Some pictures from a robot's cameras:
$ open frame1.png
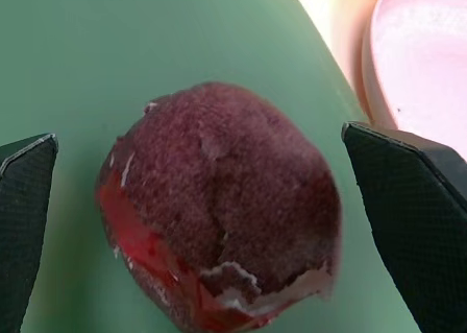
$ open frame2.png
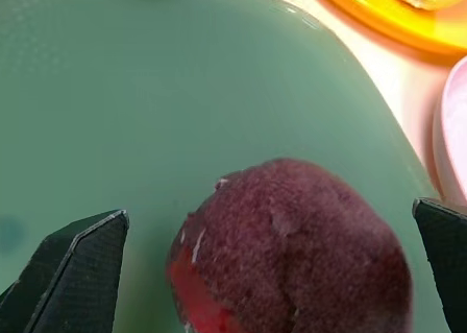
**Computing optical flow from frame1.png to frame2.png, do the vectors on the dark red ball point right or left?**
Right

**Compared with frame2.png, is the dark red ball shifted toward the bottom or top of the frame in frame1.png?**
Top

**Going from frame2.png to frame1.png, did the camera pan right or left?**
Right

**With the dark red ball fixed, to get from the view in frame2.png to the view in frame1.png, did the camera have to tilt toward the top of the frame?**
No

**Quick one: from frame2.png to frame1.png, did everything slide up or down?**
Up

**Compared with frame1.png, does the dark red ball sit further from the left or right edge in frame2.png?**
Left

